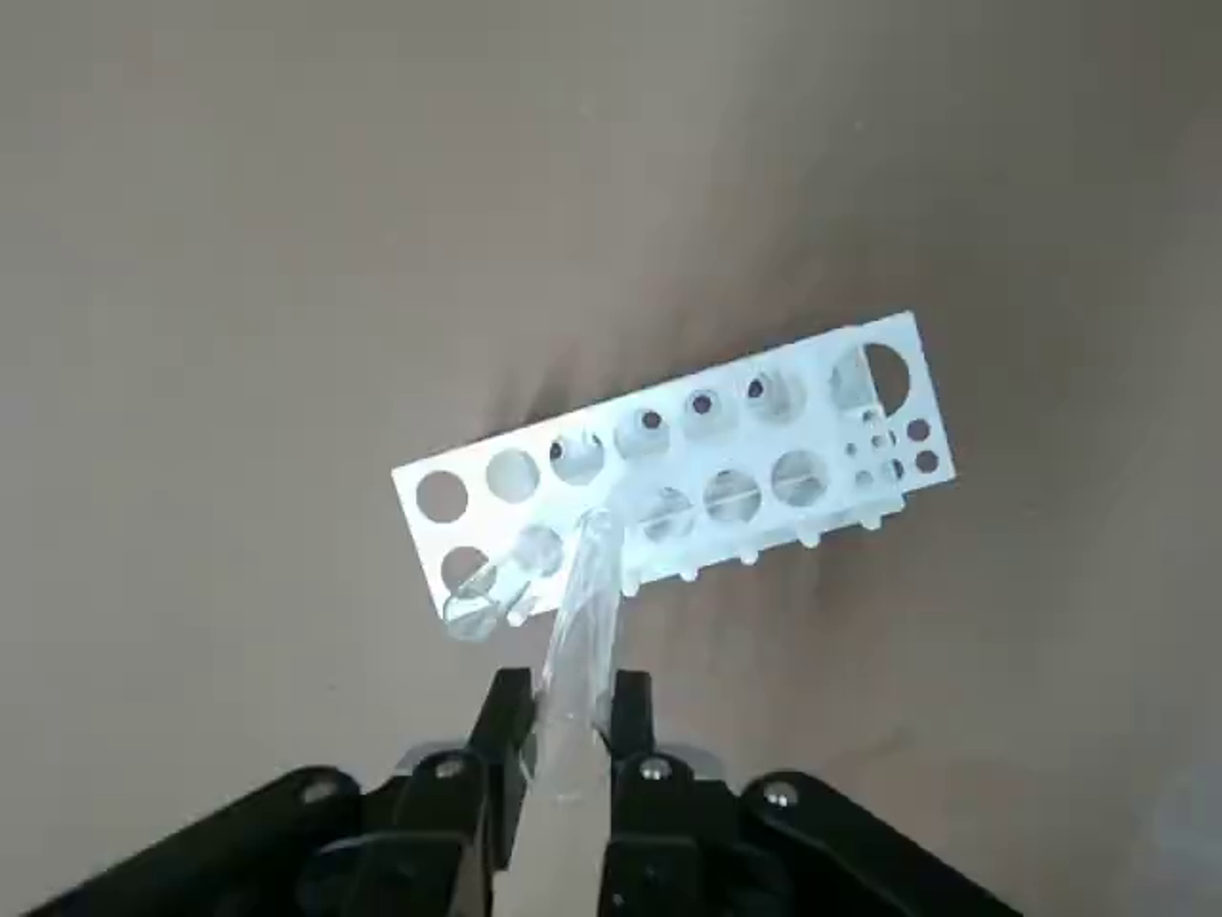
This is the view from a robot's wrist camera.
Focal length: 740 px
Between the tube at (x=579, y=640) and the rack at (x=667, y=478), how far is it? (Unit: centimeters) About 15.0 cm.
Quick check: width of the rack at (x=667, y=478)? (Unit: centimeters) About 8.0 cm.
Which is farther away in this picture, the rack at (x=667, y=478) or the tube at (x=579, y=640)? The rack.
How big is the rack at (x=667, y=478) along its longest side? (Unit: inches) About 8.7 in.
